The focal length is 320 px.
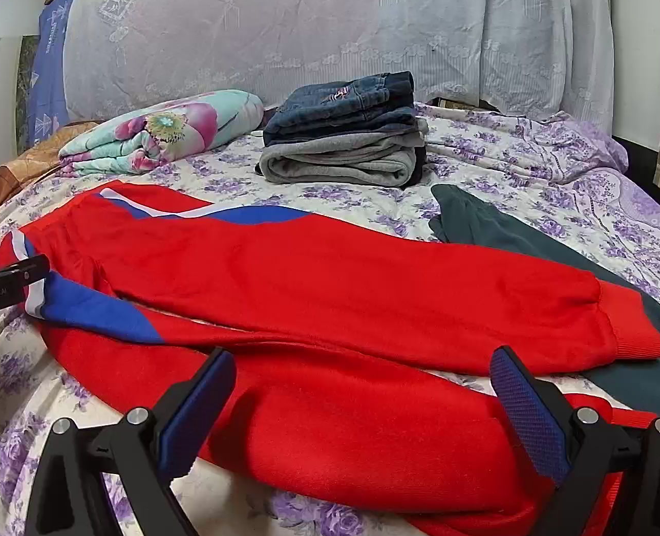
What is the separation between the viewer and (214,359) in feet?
0.337

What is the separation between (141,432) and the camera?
0.063m

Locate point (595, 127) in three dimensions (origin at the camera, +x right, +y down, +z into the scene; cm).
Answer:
(68.7, -37.3, 54.6)

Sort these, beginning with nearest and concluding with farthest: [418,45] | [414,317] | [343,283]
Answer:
1. [414,317]
2. [343,283]
3. [418,45]

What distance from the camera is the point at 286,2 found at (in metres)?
0.641

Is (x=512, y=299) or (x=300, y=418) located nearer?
(x=300, y=418)

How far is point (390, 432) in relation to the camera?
0.368 ft

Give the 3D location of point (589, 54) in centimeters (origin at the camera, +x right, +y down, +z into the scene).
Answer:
(71.7, -61.6, 50.7)

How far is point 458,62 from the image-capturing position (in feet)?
1.989

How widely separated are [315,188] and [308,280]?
24.2 cm

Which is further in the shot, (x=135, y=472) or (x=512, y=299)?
(x=512, y=299)

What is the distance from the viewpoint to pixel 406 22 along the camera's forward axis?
595mm

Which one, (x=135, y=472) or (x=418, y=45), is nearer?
(x=135, y=472)

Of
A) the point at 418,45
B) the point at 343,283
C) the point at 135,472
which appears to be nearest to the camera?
the point at 135,472

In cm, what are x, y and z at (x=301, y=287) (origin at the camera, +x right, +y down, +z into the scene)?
(-1.9, 1.3, 21.7)

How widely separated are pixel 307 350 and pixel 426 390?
63 millimetres

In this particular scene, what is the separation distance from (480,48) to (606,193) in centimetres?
45.8

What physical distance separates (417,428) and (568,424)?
0.069 metres

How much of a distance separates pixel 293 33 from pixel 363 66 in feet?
0.749

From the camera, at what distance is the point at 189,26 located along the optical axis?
68.6 cm

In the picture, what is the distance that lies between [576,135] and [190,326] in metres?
0.815

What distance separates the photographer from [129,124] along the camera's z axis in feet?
1.610

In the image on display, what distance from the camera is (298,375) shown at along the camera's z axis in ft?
0.496
